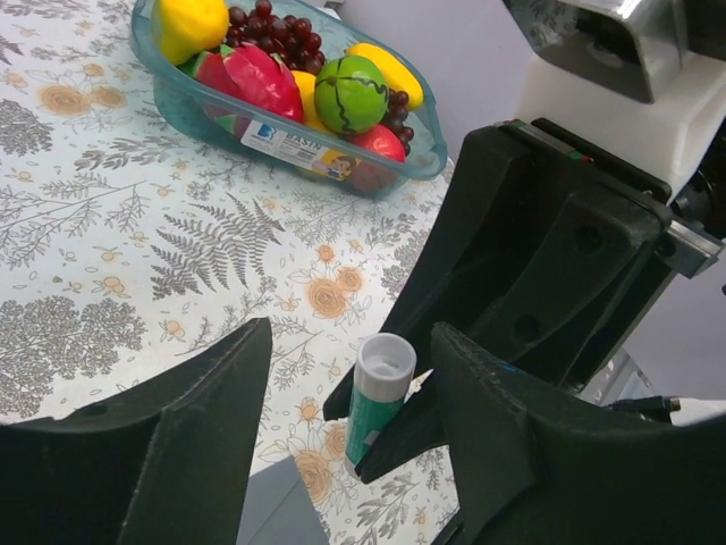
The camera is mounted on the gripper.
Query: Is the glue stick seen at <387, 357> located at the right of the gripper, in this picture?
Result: yes
